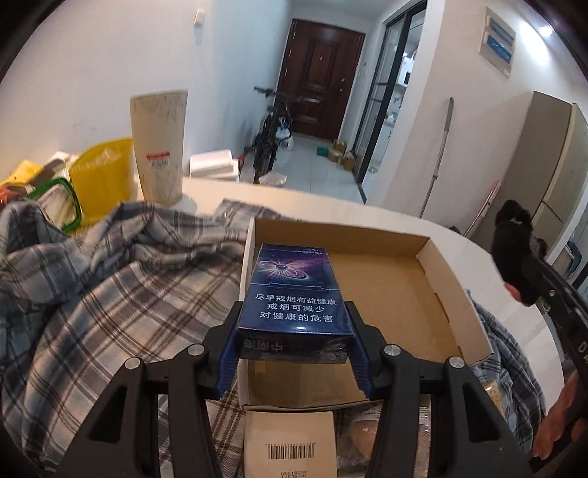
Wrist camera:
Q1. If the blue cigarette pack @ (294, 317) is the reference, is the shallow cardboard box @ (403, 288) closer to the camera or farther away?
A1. Farther.

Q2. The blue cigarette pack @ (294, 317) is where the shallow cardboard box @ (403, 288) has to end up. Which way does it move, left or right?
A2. Left.

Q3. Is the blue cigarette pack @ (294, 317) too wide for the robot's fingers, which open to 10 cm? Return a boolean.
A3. False

